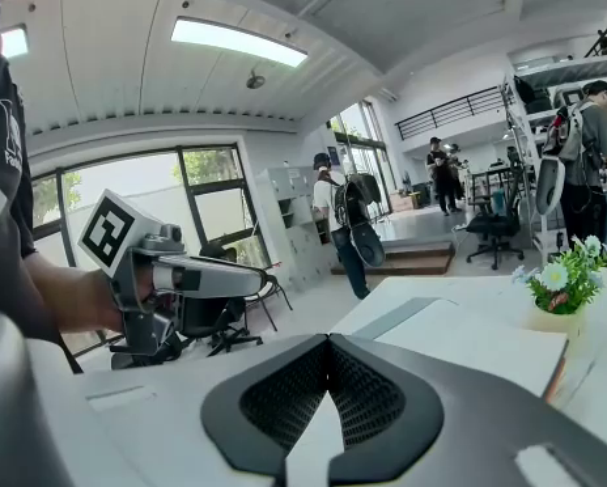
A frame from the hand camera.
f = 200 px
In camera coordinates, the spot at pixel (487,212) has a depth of 153 cm.
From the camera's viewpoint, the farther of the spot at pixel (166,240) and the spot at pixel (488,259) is the spot at pixel (488,259).
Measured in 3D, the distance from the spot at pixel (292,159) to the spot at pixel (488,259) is 344 cm.
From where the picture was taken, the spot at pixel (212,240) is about 291 cm away.
